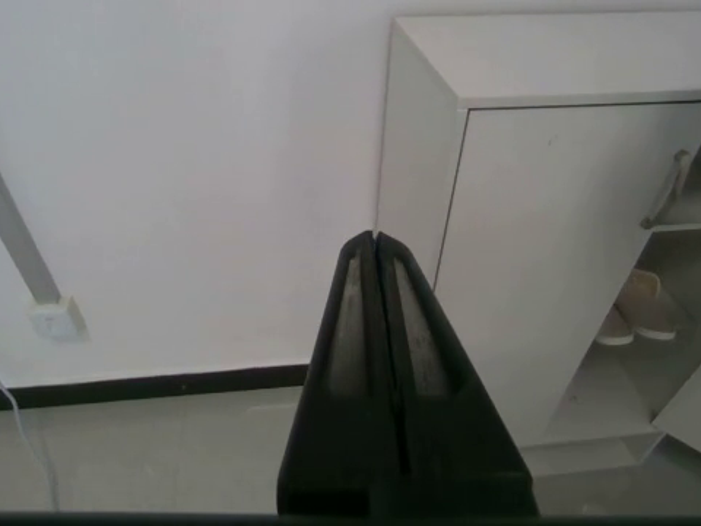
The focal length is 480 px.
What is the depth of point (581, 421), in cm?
95.3
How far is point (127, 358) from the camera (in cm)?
104.1
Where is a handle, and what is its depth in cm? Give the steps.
Position in the image: (676, 177)
Edges: (651, 228), (688, 152)
Apparent span = sqrt((688 - 651)^2 + (228 - 152)^2) = 85 px
Real span: about 9.5 cm
Depth = focal length * real span / apparent span = 480 * 9.5 / 85 = 53.6 cm
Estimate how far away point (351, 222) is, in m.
0.87
